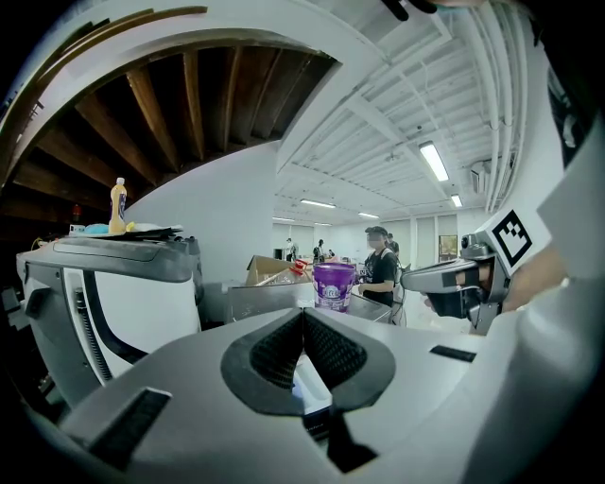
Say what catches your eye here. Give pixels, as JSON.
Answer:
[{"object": "drawer", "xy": [308, 388]}]

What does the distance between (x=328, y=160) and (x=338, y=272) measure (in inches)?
99.06

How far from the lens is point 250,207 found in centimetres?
160.3

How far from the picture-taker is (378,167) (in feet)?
8.04

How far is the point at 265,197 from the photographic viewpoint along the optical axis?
1696 mm

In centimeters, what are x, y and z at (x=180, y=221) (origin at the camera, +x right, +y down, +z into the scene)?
(-123.3, -18.7, 120.2)

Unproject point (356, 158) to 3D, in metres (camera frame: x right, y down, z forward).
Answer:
(0.993, -1.458, 2.260)

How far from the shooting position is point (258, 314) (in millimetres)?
449

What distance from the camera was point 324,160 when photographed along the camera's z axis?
2.42m

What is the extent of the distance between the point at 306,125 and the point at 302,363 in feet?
6.21

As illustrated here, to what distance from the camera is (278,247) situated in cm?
503.3

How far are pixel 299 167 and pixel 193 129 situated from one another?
6.840ft

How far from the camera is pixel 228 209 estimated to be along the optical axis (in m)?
1.46

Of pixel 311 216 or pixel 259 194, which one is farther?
pixel 311 216

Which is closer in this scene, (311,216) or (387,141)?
(387,141)

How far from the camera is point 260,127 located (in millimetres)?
1371

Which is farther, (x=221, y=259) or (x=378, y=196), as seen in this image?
(x=378, y=196)

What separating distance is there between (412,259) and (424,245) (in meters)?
0.71
